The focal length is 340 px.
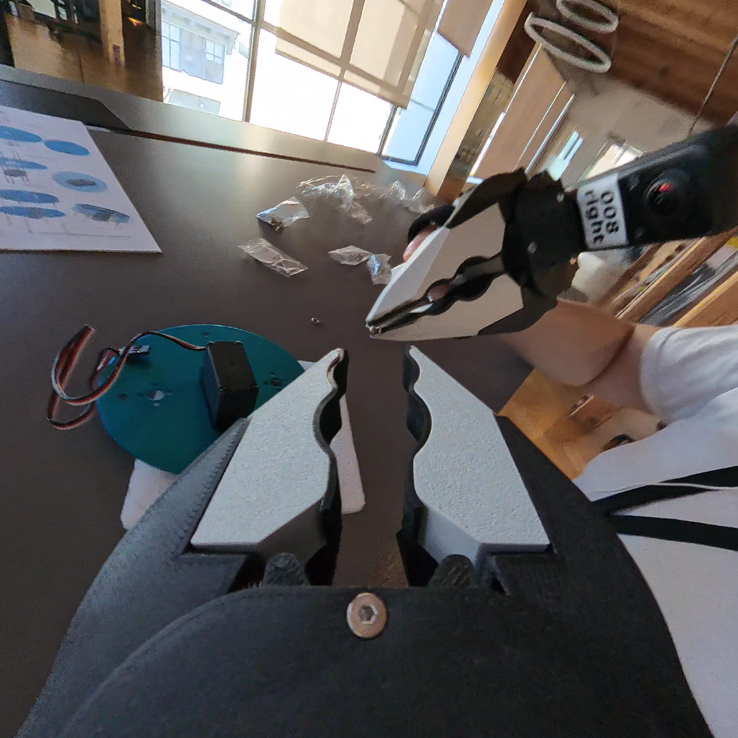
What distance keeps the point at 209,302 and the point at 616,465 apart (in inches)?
14.05

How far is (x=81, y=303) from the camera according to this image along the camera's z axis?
0.24 m

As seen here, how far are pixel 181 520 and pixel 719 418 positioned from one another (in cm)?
33.0

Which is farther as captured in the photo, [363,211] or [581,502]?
[363,211]

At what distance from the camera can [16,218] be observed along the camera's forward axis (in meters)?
0.27

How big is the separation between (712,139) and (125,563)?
241mm

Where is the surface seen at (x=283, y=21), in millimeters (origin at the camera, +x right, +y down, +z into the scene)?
(-805, -3286, 3346)

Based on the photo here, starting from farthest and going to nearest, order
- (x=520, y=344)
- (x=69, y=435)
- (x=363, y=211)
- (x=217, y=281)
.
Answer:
(x=363, y=211), (x=520, y=344), (x=217, y=281), (x=69, y=435)

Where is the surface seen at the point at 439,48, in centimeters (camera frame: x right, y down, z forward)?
(103.1, -462.5, 502.6)

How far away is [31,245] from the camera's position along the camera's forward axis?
258 mm

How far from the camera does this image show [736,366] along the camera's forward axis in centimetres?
26.2

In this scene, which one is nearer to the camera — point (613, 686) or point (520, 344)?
point (613, 686)

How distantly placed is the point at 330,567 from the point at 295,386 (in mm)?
117

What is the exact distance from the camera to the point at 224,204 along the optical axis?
42.5 centimetres

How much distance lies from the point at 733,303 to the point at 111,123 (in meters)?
2.83

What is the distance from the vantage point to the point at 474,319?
18.8 cm

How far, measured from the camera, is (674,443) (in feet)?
0.78

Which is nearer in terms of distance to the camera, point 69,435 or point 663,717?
point 663,717

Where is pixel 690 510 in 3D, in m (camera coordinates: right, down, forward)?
(0.193, 0.085, 0.193)

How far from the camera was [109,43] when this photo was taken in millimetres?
3352

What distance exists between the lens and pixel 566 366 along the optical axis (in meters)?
0.35

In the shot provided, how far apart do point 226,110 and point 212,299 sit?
434.7 centimetres

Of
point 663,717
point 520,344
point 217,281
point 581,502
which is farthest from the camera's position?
point 520,344
